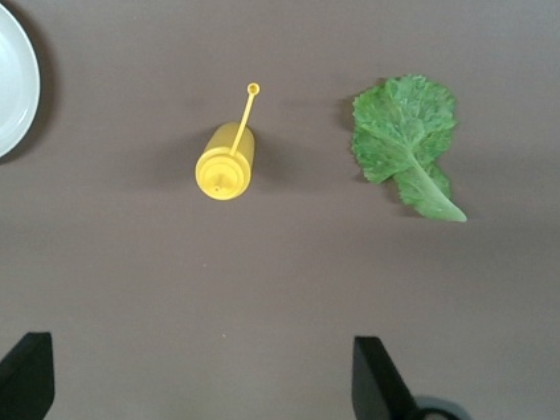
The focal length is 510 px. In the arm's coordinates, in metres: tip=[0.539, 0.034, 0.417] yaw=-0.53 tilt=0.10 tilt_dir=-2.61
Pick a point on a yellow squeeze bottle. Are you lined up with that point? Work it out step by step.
Yellow squeeze bottle: at (225, 164)
Going straight down, the gripper lands at: (241, 166)
Error right in the picture ~ -0.013 m
Error up in the picture ~ 0.003 m
Picture right, in the arm's axes = (cos(yaw), sin(yaw)) = (cos(-0.53), sin(-0.53)) = (0.863, -0.506)
Picture up, in the arm's axes = (-sin(yaw), cos(yaw)) = (0.506, 0.863)
Move = error right * picture right + error up * picture up = -0.013 * (0.863, -0.506) + 0.003 * (0.506, 0.863) = (-0.010, 0.009) m
New position = tip + move = (0.539, 0.034) + (-0.010, 0.009) = (0.529, 0.043) m
Distance to move = sqrt((-0.010)**2 + 0.009**2) = 0.013 m
Lined up (within 0.02 m)? 0.013 < 0.02, so yes
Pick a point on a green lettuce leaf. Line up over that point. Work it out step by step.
Green lettuce leaf: at (404, 118)
Going straight down, the gripper lands at: (241, 166)
Error right in the picture ~ 0.167 m
Error up in the picture ~ 0.025 m
Picture right, in the arm's axes = (cos(yaw), sin(yaw)) = (cos(-0.53), sin(-0.53)) = (0.863, -0.506)
Picture up, in the arm's axes = (-sin(yaw), cos(yaw)) = (0.506, 0.863)
Move = error right * picture right + error up * picture up = 0.167 * (0.863, -0.506) + 0.025 * (0.506, 0.863) = (0.157, -0.063) m
New position = tip + move = (0.539, 0.034) + (0.157, -0.063) = (0.696, -0.029) m
Distance to move = sqrt(0.157**2 + (-0.063)**2) = 0.169 m
Already lined up (within 0.02 m)? 0.169 >= 0.02, so no
